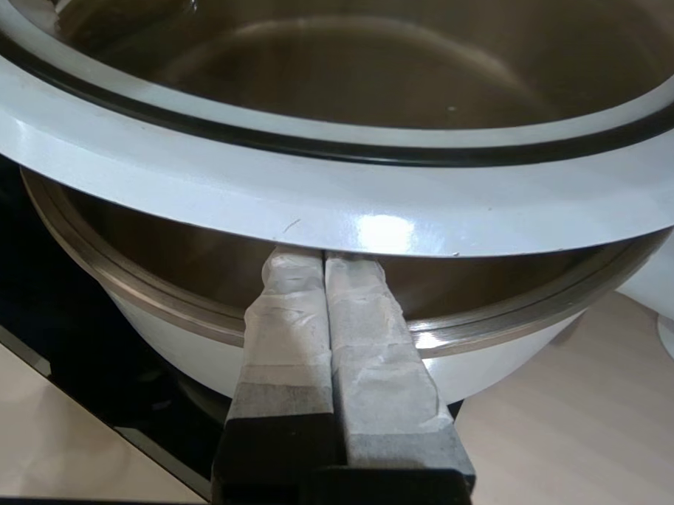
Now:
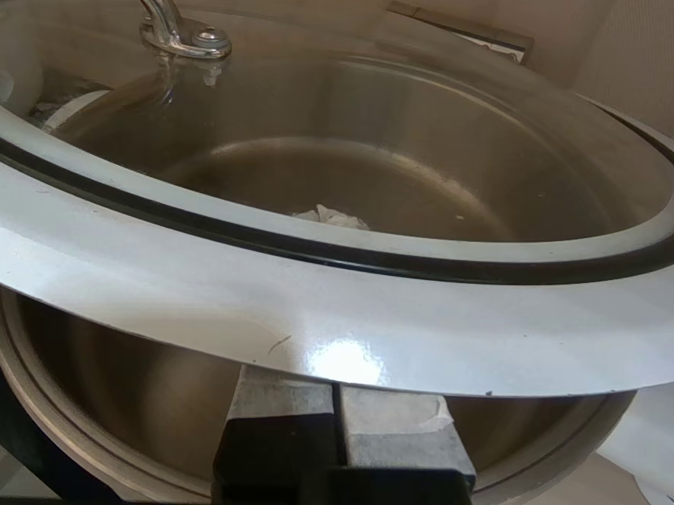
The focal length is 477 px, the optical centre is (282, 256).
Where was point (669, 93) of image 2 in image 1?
out of view
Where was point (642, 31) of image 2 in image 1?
out of view
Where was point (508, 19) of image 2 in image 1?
out of view
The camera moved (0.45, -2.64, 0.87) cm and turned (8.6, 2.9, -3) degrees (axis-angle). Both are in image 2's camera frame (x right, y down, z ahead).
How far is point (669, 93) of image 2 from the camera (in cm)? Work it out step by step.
Match in image 1: out of view, so can't triangulate
Depth ≈ 33.1 cm
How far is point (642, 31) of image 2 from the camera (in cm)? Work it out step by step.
Match in image 1: out of view, so can't triangulate
Depth ≈ 32.0 cm
